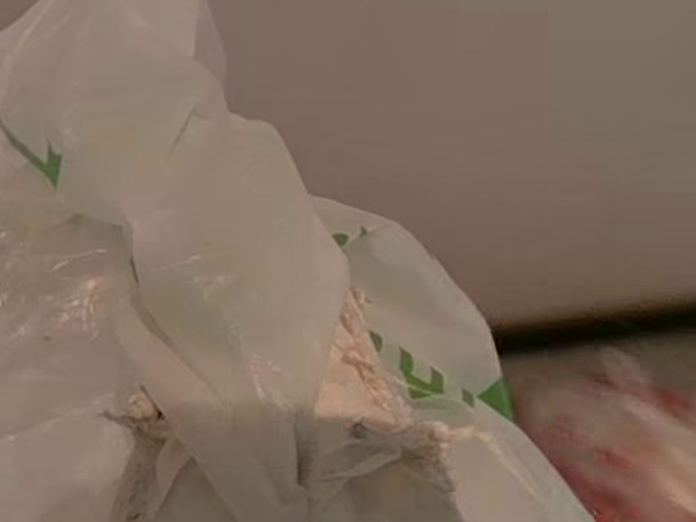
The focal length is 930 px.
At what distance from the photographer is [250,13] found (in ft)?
1.79

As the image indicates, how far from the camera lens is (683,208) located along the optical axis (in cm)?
70.7

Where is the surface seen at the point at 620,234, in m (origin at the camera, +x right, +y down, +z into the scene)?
(0.190, -0.017, 0.717)

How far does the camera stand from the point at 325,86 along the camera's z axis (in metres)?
0.59

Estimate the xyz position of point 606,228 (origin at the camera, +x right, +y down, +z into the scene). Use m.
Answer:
(0.179, -0.021, 0.713)

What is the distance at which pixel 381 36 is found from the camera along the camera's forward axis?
0.57 metres

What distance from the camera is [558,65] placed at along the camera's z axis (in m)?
0.60

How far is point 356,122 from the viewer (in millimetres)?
613

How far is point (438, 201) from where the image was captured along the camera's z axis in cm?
67.3

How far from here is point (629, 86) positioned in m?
0.62

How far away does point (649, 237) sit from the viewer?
2.373 feet

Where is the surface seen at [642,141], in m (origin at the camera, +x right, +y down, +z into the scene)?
(0.185, -0.076, 0.654)
